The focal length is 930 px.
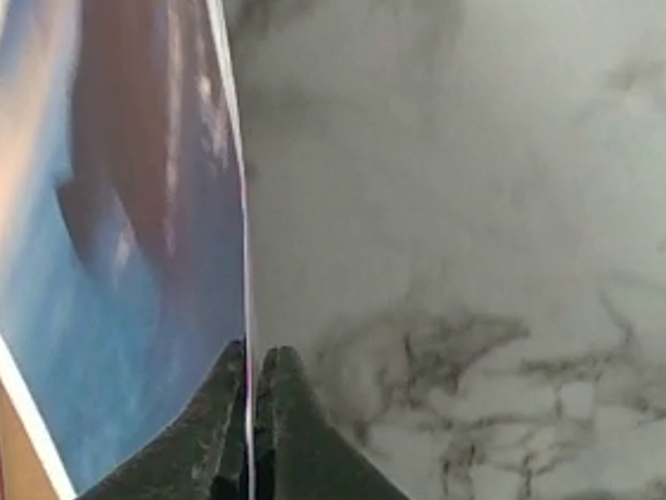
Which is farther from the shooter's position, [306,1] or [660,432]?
[306,1]

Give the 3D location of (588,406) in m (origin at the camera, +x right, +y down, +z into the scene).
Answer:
(0.062, 0.038, 0.229)

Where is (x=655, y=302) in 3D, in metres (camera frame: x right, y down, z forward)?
(0.074, 0.012, 0.214)

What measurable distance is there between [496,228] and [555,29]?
5.1cm

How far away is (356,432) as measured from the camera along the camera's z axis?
27.8 cm

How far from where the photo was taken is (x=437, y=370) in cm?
25.6

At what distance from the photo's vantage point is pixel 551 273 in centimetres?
23.0

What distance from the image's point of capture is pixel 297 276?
0.931 ft

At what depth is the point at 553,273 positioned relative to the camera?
22.9cm

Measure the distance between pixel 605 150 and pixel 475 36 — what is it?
0.146 ft

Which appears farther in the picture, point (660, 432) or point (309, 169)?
point (309, 169)

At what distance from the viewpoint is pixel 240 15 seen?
0.28 m

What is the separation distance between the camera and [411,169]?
252 millimetres

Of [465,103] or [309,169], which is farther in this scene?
[309,169]

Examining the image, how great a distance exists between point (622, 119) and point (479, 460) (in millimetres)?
98

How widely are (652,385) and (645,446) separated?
0.01m

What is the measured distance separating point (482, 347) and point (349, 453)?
152 mm

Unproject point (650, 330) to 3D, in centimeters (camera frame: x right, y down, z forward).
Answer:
(7.3, 1.9, 21.6)

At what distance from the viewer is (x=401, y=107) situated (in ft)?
0.82

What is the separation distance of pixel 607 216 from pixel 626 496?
0.07 metres

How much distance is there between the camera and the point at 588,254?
22.3 centimetres
